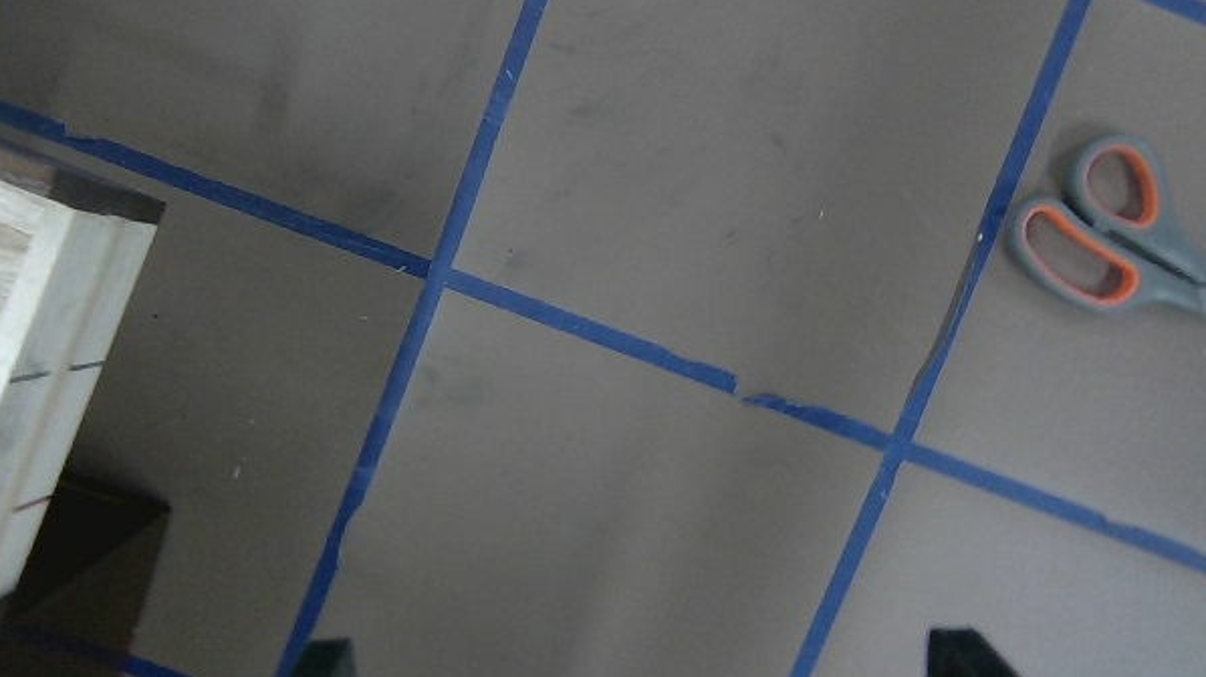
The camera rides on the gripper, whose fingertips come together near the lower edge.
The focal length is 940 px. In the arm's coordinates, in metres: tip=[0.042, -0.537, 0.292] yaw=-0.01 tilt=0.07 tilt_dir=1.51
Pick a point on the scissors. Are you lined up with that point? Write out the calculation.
Scissors: at (1132, 240)
Where the gripper would land: (593, 415)
Offset right in the picture: about 0.250 m
Offset up in the picture: about 0.077 m
Picture right, in the arm's axes = (cos(yaw), sin(yaw)) = (cos(-0.01), sin(-0.01)) = (1.000, -0.010)
Picture up, in the arm's axes = (-sin(yaw), cos(yaw)) = (0.010, 1.000)
Move = offset right * picture right + offset up * picture up = 0.250 * (1.000, -0.010) + 0.077 * (0.010, 1.000) = (0.251, 0.074) m
New position = tip + move = (0.042, -0.537) + (0.251, 0.074) = (0.293, -0.463) m
Length of the move = sqrt(0.251^2 + 0.074^2) = 0.262 m
Lined up (within 0.02 m)? 0.262 >= 0.02, so no
